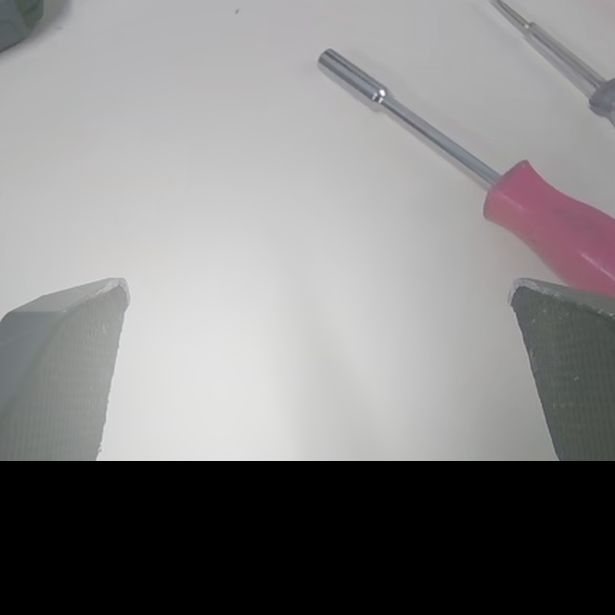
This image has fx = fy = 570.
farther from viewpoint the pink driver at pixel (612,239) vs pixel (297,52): Pixel (297,52).
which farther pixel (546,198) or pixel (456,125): Pixel (456,125).
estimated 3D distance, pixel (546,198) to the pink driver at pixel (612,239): 0.8 in.
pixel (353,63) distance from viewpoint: 9.1 in.
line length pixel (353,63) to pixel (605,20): 3.8 in.
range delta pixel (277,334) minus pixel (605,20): -1.8 in.
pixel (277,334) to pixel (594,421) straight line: 4.5 in.
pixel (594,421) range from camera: 3.0 in.
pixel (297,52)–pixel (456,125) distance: 2.9 in.
